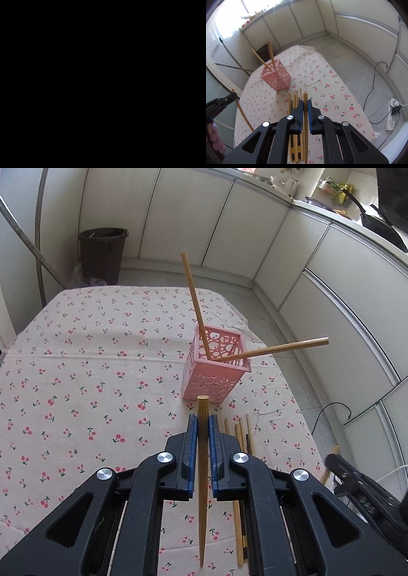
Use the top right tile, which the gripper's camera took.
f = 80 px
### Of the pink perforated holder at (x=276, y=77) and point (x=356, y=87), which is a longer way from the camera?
Point (x=356, y=87).

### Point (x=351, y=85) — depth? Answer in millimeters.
Around 486 millimeters.

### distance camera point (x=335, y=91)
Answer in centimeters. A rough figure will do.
Around 23 centimeters.

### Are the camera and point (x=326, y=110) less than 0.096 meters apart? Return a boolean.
False

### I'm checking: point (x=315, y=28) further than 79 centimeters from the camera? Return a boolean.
True

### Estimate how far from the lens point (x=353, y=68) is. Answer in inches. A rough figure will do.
Around 22 inches.

